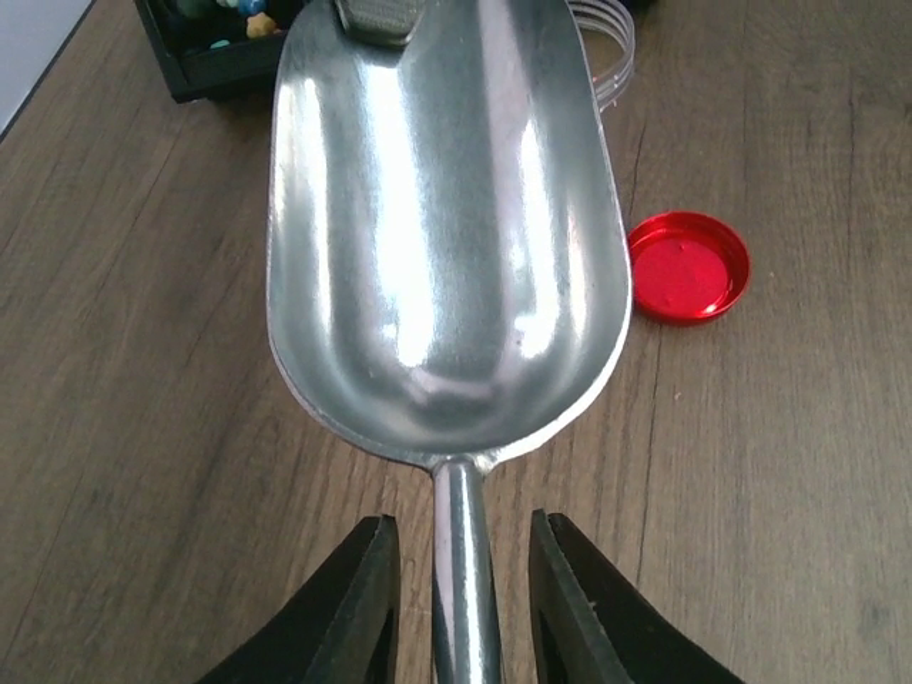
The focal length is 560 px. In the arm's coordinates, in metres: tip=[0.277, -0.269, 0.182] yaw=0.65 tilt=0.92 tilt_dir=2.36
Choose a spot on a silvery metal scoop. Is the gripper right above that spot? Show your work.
Silvery metal scoop: pixel (448, 285)
Spot straight below the gripper: (465, 550)
Offset right in the picture ≈ -0.004 m
Offset up in the picture ≈ 0.059 m
Picture right, in the arm's axes = (cos(yaw), sin(yaw)) = (cos(0.65), sin(0.65)) = (0.796, 0.605)
Picture up, in the arm's axes = (-sin(yaw), cos(yaw)) = (-0.605, 0.796)
Move = offset right · picture right + offset up · picture up = -0.004 · (0.796, 0.605) + 0.059 · (-0.605, 0.796) = (-0.039, 0.045) m
Target = tip + move = (0.277, -0.269) + (-0.039, 0.045) = (0.238, -0.224) m
Length of the move = √((-0.039)² + 0.045²) = 0.060 m
Lined up (within 0.02 m)? 0.060 ≥ 0.02, so no
